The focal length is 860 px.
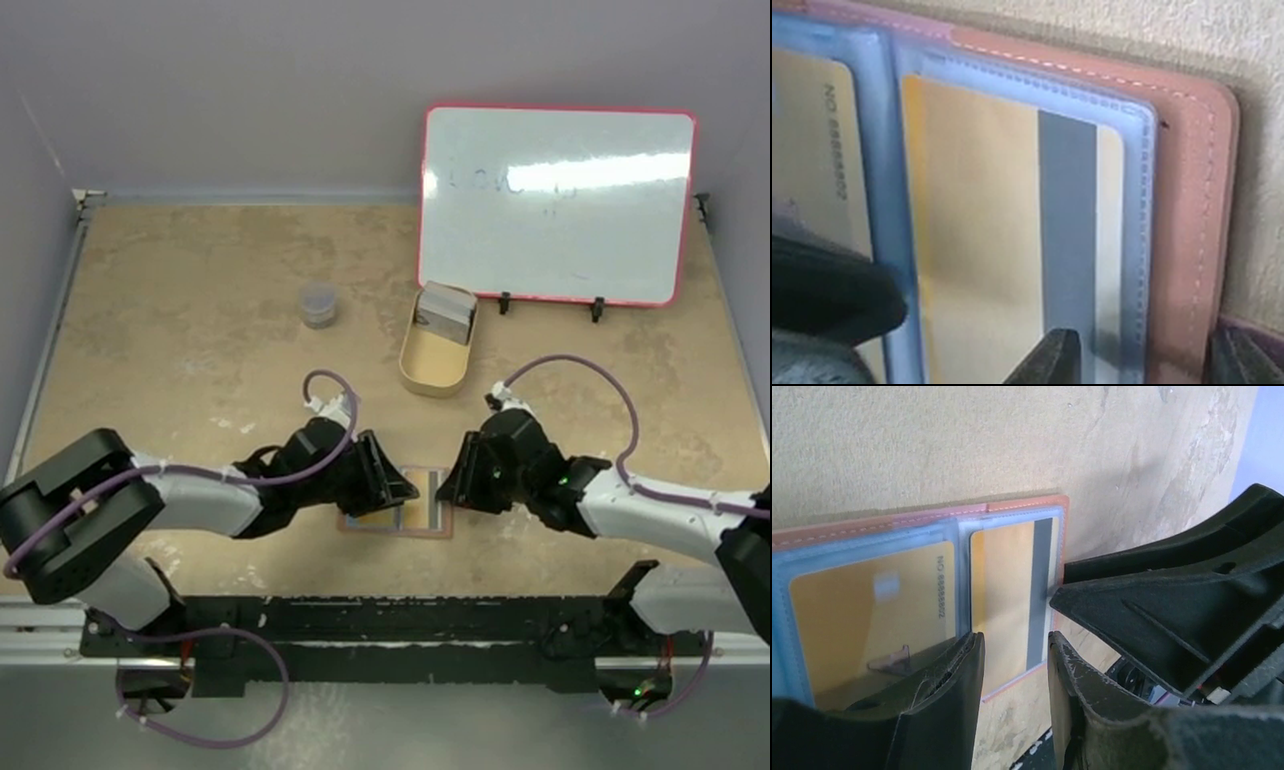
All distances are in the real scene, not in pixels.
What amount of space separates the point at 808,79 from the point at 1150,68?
7.7cm

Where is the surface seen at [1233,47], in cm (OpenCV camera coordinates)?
(3.2, -2.2, 13.0)

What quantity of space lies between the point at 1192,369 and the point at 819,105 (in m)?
0.092

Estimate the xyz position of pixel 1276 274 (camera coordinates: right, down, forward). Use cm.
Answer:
(4.1, 1.4, 13.7)

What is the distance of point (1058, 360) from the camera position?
12.3 cm

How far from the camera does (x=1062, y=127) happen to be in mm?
147

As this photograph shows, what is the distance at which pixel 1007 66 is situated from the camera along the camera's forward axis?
153 millimetres

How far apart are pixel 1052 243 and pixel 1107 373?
0.026m

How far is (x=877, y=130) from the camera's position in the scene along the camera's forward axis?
0.579 ft

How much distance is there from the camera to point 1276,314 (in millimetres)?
139

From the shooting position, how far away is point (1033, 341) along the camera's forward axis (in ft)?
0.555

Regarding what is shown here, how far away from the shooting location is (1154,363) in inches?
5.93

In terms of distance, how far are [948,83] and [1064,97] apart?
0.087ft

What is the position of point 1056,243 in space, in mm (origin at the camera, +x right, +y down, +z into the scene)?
(6, 9, 156)

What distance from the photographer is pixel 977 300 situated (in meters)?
0.176

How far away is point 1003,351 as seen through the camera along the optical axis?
0.579 ft

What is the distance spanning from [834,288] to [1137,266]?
0.068 m
